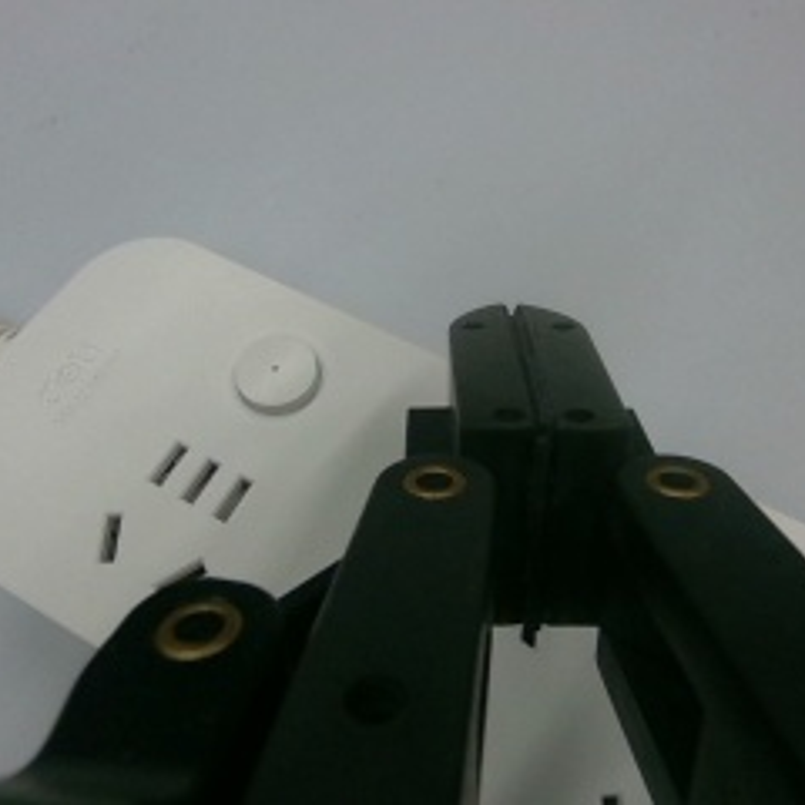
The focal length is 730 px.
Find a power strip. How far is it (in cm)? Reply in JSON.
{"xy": [166, 444], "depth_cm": 12.3}
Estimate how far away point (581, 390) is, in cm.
9.1
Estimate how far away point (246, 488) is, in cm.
12.2
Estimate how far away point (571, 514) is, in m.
0.085
